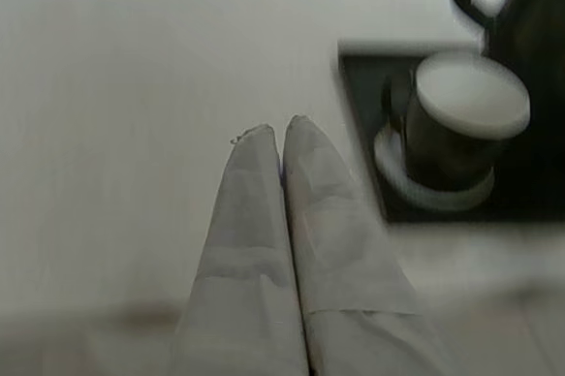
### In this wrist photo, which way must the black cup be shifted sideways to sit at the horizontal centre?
Left.

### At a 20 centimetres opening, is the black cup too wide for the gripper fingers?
No.

